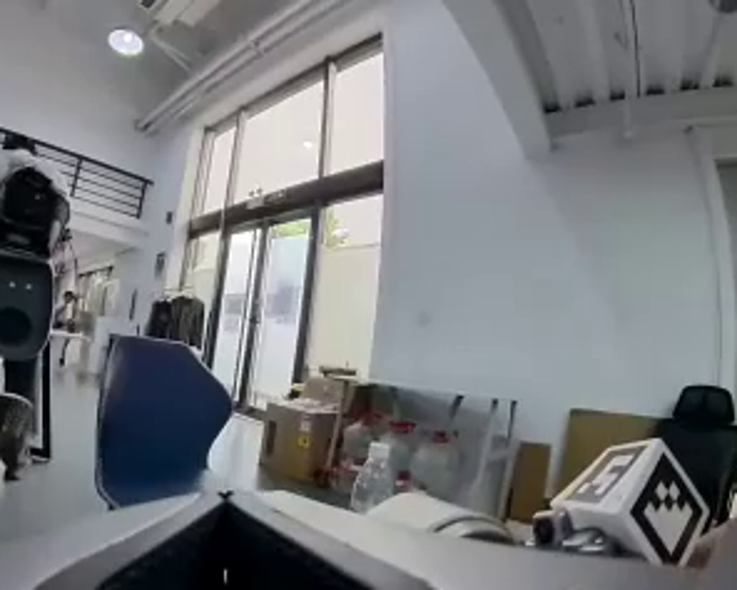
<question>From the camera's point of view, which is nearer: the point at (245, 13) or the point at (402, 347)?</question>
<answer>the point at (402, 347)</answer>
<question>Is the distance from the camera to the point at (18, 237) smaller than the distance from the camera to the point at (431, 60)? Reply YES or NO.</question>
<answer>YES</answer>
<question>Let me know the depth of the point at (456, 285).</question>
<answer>9.5 ft</answer>
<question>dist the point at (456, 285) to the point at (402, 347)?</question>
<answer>2.0 ft</answer>
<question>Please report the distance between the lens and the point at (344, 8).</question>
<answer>13.1 ft</answer>
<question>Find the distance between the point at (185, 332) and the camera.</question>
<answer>14.1 ft</answer>
